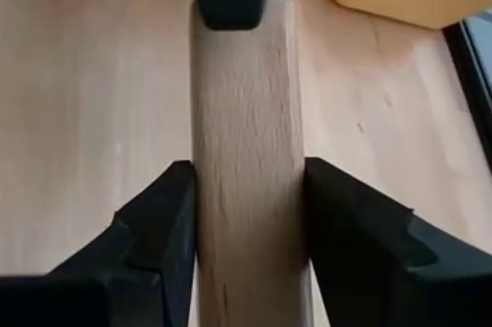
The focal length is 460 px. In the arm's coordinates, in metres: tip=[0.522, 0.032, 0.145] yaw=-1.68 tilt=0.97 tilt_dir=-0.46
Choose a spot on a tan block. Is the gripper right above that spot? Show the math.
Tan block: pixel (248, 139)
Going straight down, the gripper lands at: (244, 177)
Offset right in the picture ≈ -0.007 m
Offset up in the picture ≈ 0.002 m
Picture right, in the arm's axes = (cos(yaw), sin(yaw)) = (cos(-1.68), sin(-1.68)) = (-0.109, -0.994)
Picture up, in the arm's axes = (-sin(yaw), cos(yaw)) = (0.994, -0.109)
Move = offset right × picture right + offset up × picture up = -0.007 × (-0.109, -0.994) + 0.002 × (0.994, -0.109) = (0.003, 0.007) m
Goal = tip + move = (0.522, 0.032) + (0.003, 0.007) = (0.525, 0.039) m
Length of the move = √(0.003² + 0.007²) = 0.008 m
Lined up (within 0.02 m)? 0.008 < 0.02, so yes
